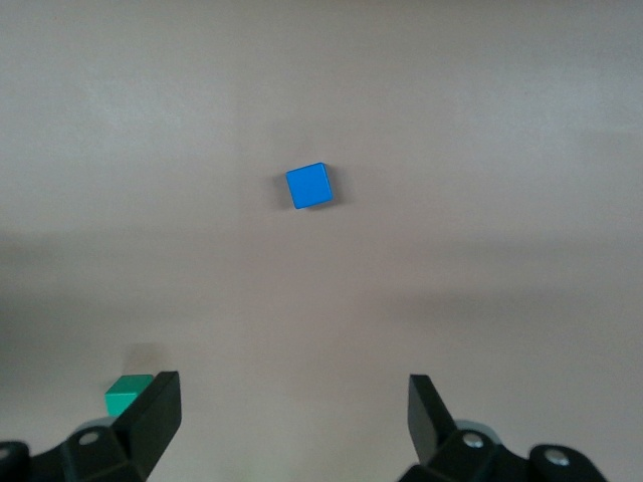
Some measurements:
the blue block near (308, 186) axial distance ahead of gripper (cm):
34.4
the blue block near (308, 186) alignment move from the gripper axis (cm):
left 0.5; up 9.2
